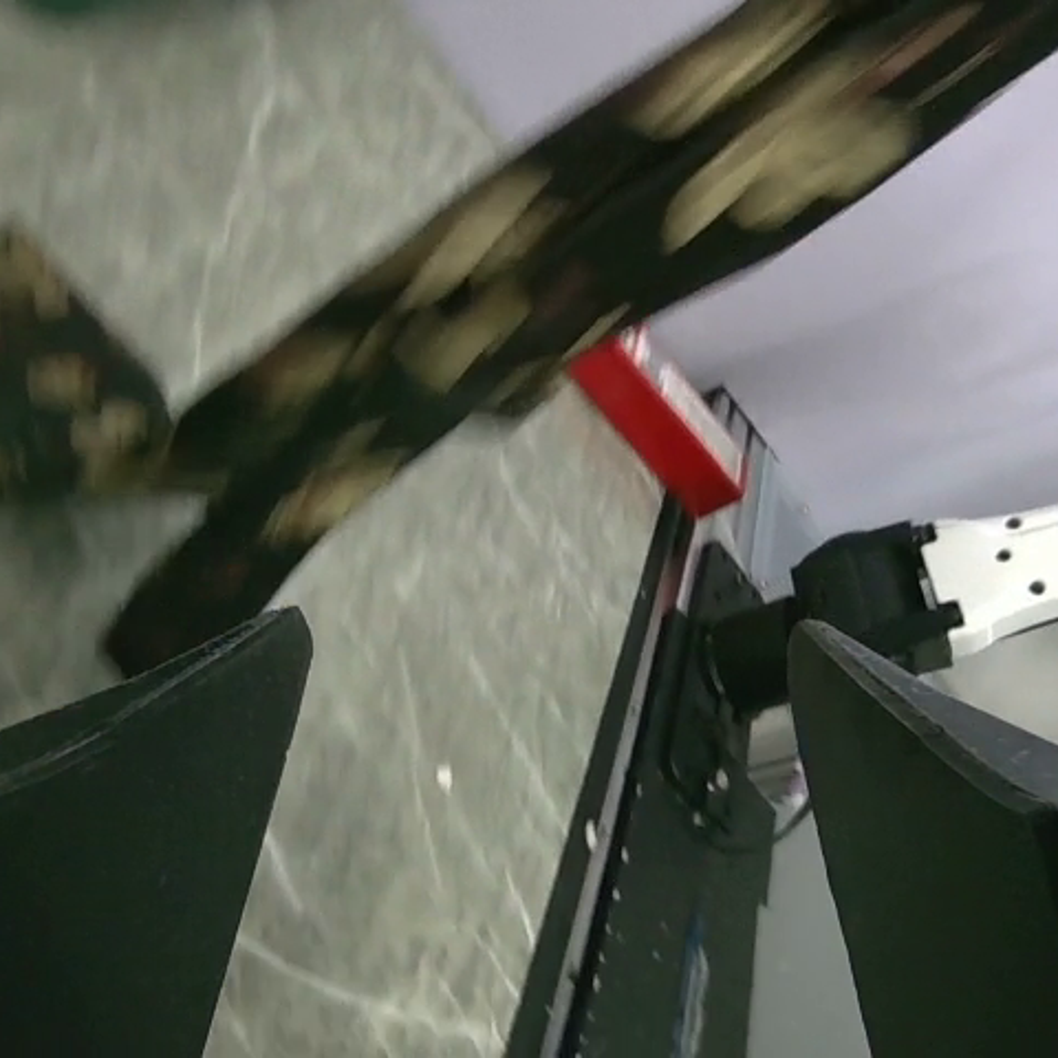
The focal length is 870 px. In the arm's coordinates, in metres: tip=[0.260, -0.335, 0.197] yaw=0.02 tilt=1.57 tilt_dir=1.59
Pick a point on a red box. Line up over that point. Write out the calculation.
Red box: at (646, 397)
Spot straight below the gripper: (116, 862)
Error right in the image ~ 0.208 m
Error up in the image ~ 0.340 m
Image right, in the arm's axes = (cos(yaw), sin(yaw)) = (cos(0.02), sin(0.02)) = (1.000, 0.020)
Image up, in the arm's axes = (-sin(yaw), cos(yaw)) = (-0.020, 1.000)
Move = error right * image right + error up * image up = 0.208 * (1.000, 0.020) + 0.340 * (-0.020, 1.000) = (0.201, 0.344) m
New position = tip + move = (0.260, -0.335) + (0.201, 0.344) = (0.461, 0.009) m
Distance to move = sqrt(0.201**2 + 0.344**2) = 0.398 m
Lined up before the move (within 0.02 m)? 0.398 >= 0.02, so no
